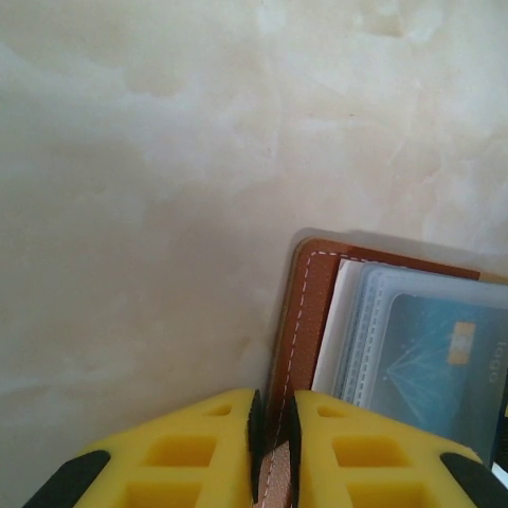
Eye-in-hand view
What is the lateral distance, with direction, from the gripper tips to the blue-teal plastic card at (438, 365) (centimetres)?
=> right 4.0
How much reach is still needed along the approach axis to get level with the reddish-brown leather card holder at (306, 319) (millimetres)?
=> 8
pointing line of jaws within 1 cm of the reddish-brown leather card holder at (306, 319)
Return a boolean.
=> False
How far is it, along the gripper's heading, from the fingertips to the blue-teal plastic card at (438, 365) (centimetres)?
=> 1.2
